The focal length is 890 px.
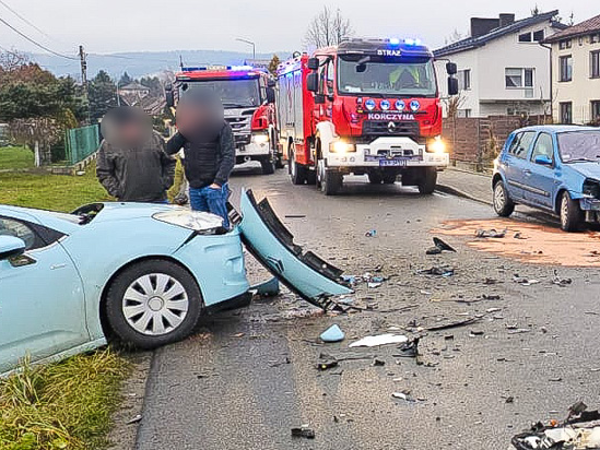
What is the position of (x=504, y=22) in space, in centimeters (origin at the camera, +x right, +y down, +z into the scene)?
(1501, -1494, 6736)

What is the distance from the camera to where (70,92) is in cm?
3106

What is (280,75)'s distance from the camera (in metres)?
26.7

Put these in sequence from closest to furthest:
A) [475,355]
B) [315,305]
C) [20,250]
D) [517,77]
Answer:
[20,250]
[475,355]
[315,305]
[517,77]

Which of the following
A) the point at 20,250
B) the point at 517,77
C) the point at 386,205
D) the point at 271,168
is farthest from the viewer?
the point at 517,77

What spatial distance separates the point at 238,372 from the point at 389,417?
4.50 feet

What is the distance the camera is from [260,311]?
8.24 metres

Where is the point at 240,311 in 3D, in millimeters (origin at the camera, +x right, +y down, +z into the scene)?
(-546, 803, 8217)

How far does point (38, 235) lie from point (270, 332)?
2.17 m

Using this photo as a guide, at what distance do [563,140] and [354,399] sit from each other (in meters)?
9.64

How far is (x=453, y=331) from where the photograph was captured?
7373mm

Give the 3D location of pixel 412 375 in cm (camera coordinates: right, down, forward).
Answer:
(77, 103, 615)

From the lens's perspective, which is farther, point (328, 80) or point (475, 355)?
point (328, 80)

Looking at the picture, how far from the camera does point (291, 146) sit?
24265mm

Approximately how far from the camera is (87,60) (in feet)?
157

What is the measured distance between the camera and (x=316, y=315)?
8046 millimetres

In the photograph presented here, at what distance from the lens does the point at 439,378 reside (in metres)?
6.06

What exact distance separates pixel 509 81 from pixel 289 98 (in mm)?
38038

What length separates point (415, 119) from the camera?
19.0 metres

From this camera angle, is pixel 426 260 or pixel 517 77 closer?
pixel 426 260

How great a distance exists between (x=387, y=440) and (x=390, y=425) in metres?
0.25

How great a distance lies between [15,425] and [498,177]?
12.4 meters

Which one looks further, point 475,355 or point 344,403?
point 475,355
